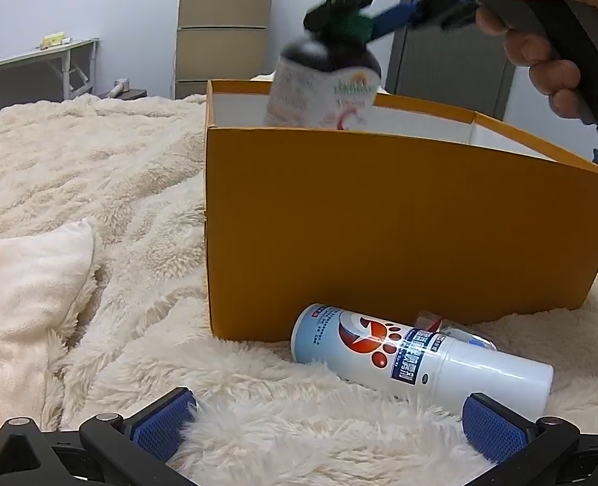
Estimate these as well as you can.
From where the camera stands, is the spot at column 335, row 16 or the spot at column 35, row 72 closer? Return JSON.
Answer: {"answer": "spot at column 335, row 16"}
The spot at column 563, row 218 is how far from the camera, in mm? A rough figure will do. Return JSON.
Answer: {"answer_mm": 206}
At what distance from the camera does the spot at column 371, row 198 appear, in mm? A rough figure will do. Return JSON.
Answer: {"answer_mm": 198}
